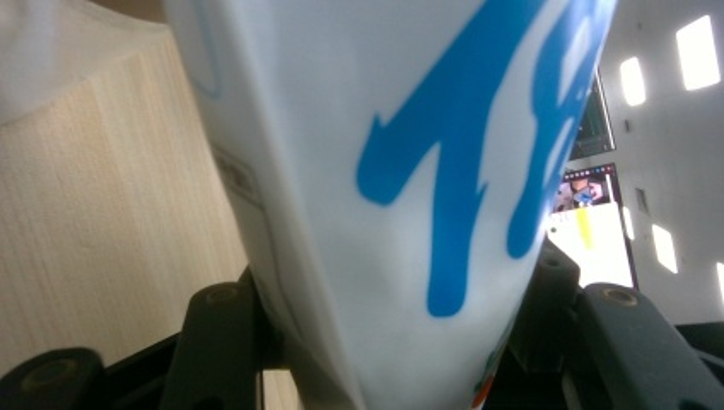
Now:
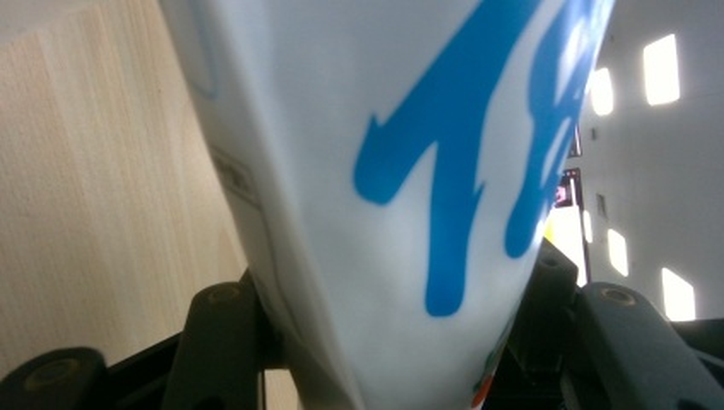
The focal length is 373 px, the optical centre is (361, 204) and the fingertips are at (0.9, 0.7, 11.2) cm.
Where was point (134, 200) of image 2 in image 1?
[178, 226]
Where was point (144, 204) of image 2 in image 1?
[188, 228]
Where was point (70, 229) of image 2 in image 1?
[124, 257]
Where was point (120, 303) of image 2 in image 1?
[173, 324]
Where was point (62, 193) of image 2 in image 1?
[116, 224]
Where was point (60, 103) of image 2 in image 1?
[111, 140]
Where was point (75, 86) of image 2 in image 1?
[123, 123]
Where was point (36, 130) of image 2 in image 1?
[92, 167]
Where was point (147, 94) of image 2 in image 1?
[185, 125]
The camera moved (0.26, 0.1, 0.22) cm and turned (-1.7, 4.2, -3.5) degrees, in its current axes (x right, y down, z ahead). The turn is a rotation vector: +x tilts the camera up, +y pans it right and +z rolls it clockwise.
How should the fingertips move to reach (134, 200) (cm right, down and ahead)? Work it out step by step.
Same point in image 1: (178, 226)
Lens distortion: small
Without the rotation = (178, 226) rotated by (1.7, -4.2, 3.5) degrees = (142, 203)
Disparity in x = 142 - 134 = 8 px, too small to triangulate
Depth by eye ~ 14.8 cm
Right of the camera = (x - centre x) * depth / focal length = (134 - 361) * 14.8 / 373 = -9.0 cm
Down from the camera = (y - centre y) * depth / focal length = (200 - 204) * 14.8 / 373 = -0.2 cm
Offset = (right, down, depth) - fingertips = (-9.0, -0.2, 14.8) - (0.9, 0.7, 11.2) = (-9.9, -0.9, 3.6) cm
Would closing now pinch that exact spot? no
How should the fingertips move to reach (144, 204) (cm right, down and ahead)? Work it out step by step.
Same point in image 1: (188, 228)
Lens distortion: small
Without the rotation = (188, 228) rotated by (1.7, -4.2, 3.5) degrees = (153, 206)
Disparity in x = 153 - 144 = 9 px, too small to triangulate
Depth by eye ~ 15.2 cm
Right of the camera = (x - centre x) * depth / focal length = (144 - 361) * 15.2 / 373 = -8.8 cm
Down from the camera = (y - centre y) * depth / focal length = (204 - 204) * 15.2 / 373 = 0.0 cm
Offset = (right, down, depth) - fingertips = (-8.8, 0.0, 15.2) - (0.9, 0.7, 11.2) = (-9.7, -0.7, 4.0) cm
Would closing now pinch that exact spot? no
